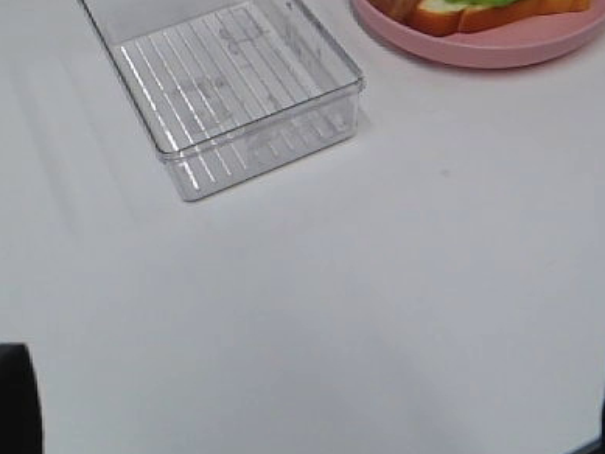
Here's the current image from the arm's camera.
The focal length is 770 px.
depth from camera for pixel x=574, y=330 Close to 40.0 centimetres.
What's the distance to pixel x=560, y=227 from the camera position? Roughly 44.1 centimetres from the viewpoint.
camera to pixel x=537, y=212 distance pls Roughly 44.9 centimetres from the viewpoint.
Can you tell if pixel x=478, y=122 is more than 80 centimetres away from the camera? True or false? False.
